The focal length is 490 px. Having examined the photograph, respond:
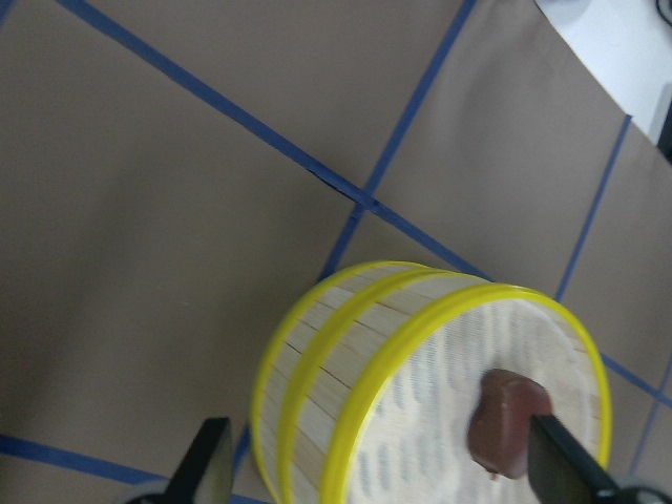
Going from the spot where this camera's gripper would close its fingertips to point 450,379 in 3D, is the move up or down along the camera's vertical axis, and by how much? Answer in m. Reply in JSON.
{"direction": "down", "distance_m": 0.025}

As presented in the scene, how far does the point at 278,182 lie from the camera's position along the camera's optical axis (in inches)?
13.29

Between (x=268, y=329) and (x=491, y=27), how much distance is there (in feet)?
1.02

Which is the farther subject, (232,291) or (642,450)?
(642,450)

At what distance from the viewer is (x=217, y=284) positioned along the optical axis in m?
0.33

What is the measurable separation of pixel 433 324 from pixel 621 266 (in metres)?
0.37

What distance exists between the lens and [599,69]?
0.53 metres

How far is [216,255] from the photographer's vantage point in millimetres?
323

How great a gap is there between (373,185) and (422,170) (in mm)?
48

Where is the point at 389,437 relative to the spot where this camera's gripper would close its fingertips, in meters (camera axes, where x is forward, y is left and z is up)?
(0.137, -0.018, -0.055)

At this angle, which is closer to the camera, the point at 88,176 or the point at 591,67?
the point at 88,176

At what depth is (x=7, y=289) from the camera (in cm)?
27.0

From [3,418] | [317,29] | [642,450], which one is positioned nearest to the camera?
[3,418]

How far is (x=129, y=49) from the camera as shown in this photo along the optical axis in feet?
0.94

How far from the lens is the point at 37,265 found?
276mm

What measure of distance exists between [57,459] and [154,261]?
0.429 ft

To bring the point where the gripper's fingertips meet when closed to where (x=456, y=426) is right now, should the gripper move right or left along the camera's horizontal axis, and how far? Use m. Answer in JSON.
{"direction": "right", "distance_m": 0.065}

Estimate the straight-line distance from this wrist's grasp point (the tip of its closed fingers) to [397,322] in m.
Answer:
0.11

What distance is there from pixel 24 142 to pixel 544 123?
1.354 ft

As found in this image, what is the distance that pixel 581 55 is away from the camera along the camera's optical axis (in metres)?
0.47

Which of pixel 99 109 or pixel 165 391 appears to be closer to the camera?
pixel 99 109

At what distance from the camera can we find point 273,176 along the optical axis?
0.34 metres

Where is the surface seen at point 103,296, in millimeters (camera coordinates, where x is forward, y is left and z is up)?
(294, 143, -28)

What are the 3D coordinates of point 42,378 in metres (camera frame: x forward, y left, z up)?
(0.283, 0.174, -0.074)

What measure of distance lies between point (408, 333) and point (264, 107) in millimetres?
180

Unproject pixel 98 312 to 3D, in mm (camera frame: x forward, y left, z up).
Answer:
(293, 146, -37)

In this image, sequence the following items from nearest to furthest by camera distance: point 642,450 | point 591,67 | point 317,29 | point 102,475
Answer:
1. point 102,475
2. point 317,29
3. point 591,67
4. point 642,450
